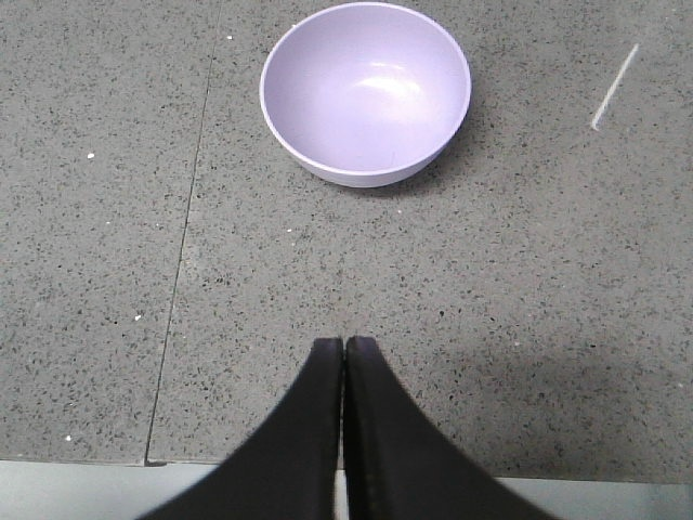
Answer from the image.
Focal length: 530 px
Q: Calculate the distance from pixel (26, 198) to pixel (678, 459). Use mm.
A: About 452mm
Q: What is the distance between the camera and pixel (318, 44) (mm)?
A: About 374mm
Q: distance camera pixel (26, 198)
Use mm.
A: About 390mm
